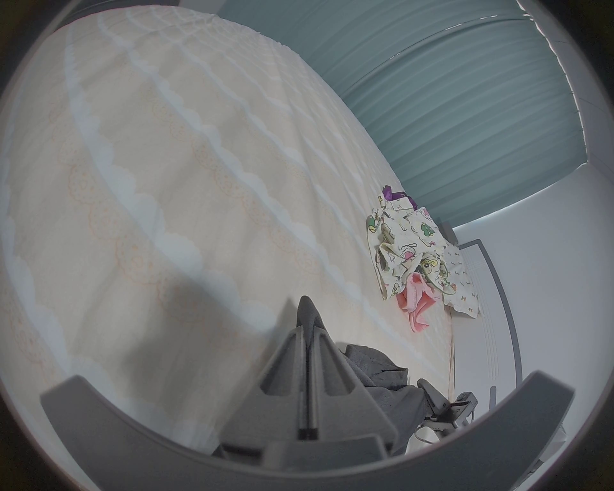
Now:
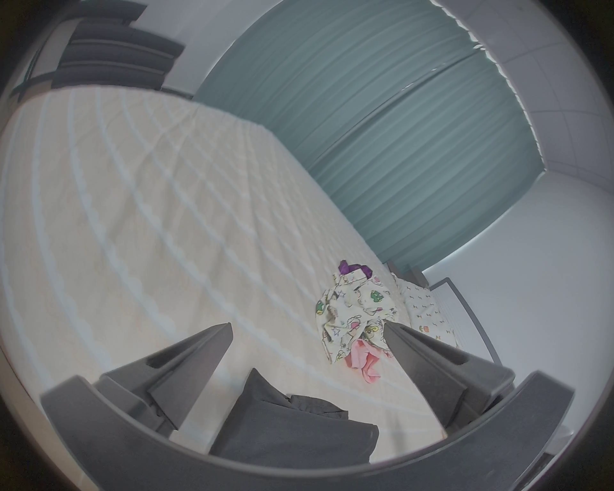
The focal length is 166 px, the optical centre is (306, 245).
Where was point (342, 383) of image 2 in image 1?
[394, 327]
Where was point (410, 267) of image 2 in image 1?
[440, 221]
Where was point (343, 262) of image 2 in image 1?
[388, 187]
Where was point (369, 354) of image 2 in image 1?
[425, 294]
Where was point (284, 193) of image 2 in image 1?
[320, 100]
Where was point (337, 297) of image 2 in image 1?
[388, 218]
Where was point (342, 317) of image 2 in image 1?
[398, 242]
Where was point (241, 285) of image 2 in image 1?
[272, 158]
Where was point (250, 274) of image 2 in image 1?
[286, 151]
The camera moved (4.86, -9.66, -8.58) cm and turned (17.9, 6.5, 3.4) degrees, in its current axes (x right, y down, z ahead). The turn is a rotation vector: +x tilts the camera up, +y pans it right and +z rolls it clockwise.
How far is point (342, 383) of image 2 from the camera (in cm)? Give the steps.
Match in image 1: (394, 327)
Lens distortion: too large to triangulate
Depth ~ 27.6 cm
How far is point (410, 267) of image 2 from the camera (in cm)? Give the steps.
Match in image 1: (440, 221)
Lens distortion: too large to triangulate
Depth ~ 168.0 cm
